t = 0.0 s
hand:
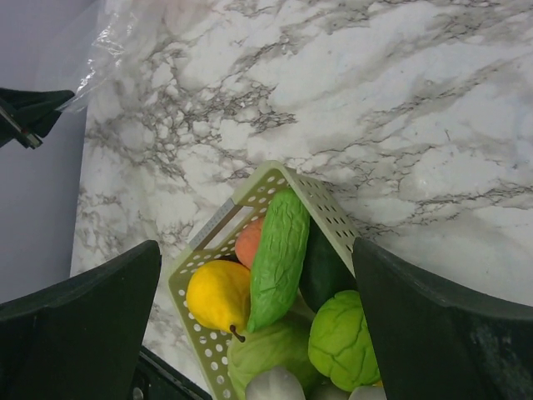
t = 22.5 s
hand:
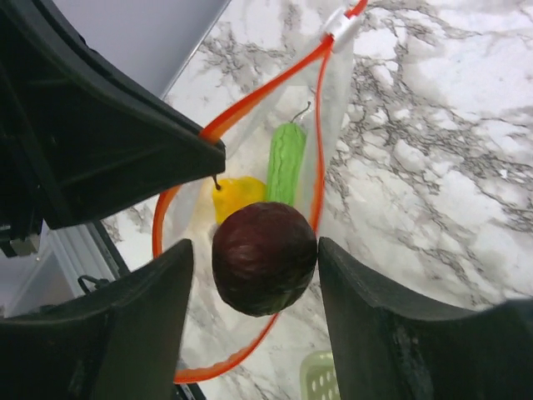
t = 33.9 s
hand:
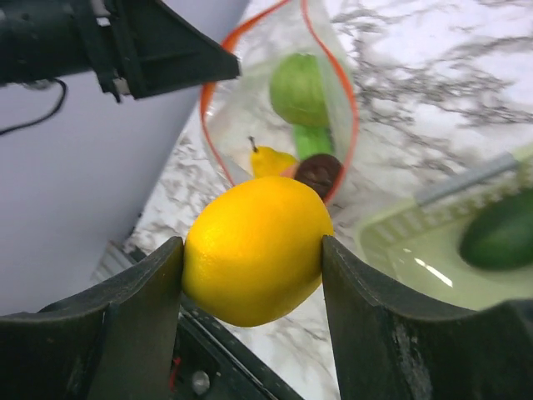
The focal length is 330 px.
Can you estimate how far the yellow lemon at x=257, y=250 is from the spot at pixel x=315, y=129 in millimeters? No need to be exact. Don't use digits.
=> three hundred ten millimetres
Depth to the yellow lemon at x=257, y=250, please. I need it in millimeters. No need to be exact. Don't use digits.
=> one hundred twenty-three millimetres
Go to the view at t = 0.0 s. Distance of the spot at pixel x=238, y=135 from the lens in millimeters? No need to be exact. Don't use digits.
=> four hundred thirty-three millimetres
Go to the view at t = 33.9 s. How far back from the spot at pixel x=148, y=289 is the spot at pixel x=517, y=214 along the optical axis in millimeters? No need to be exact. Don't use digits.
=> one hundred seventy millimetres
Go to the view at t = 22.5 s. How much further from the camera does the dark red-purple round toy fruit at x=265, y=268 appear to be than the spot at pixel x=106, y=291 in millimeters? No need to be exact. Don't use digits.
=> thirty-four millimetres
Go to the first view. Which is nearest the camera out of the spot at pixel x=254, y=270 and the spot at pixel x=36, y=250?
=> the spot at pixel x=254, y=270
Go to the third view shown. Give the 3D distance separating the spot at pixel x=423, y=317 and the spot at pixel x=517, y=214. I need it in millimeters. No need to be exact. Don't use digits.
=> two hundred seventy-four millimetres
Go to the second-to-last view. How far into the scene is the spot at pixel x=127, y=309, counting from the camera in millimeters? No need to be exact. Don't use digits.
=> seventy-eight millimetres
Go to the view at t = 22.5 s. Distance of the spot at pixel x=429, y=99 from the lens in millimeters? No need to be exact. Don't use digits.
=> three hundred thirty-nine millimetres
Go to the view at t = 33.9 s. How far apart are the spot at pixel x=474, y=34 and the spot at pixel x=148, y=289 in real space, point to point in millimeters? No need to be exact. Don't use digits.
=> four hundred sixty-five millimetres
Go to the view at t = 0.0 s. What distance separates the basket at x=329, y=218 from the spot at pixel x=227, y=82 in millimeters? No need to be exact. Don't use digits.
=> two hundred sixty-six millimetres
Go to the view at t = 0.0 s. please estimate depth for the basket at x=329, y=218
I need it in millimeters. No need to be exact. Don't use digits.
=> two hundred eighty-eight millimetres
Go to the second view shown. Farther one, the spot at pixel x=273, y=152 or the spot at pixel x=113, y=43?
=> the spot at pixel x=113, y=43
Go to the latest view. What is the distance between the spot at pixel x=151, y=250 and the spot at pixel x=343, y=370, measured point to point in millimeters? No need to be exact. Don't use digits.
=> five hundred fifty-three millimetres
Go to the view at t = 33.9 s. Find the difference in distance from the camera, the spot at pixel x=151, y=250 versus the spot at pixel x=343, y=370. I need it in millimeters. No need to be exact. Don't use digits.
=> four hundred ninety-five millimetres
